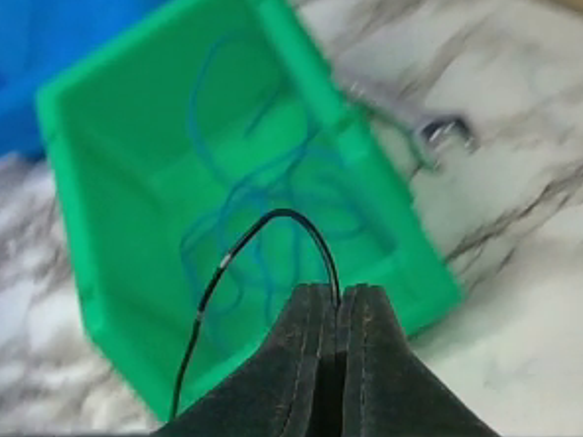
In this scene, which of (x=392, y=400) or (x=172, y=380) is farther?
(x=172, y=380)

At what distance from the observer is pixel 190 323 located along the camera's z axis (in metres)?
0.346

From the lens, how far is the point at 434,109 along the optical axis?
36.2 cm

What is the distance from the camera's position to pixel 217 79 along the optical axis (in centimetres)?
38.7

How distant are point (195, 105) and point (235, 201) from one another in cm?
5.3

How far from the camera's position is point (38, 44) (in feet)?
1.762

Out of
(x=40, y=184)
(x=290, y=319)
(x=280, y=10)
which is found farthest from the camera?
(x=40, y=184)

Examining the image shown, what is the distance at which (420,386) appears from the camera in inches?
3.62

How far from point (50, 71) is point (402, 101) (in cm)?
18.6

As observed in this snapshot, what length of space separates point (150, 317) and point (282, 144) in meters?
0.120

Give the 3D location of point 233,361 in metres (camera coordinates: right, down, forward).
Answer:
(-0.021, 0.053, 0.292)

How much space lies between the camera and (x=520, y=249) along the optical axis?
0.308m

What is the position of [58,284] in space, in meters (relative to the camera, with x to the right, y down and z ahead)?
(-0.121, 0.034, 0.421)

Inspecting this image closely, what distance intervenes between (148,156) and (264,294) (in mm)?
105

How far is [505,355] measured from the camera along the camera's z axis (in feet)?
0.953

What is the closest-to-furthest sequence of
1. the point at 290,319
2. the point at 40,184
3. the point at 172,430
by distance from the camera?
the point at 172,430, the point at 290,319, the point at 40,184

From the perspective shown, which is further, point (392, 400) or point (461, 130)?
point (461, 130)

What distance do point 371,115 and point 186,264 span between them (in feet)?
0.378

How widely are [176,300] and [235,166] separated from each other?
82mm

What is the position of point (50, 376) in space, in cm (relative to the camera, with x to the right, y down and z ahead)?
(-11.7, 7.7, 39.2)

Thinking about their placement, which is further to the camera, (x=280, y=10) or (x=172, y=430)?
(x=280, y=10)

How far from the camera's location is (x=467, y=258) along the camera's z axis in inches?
12.47

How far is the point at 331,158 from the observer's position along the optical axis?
14.59 inches
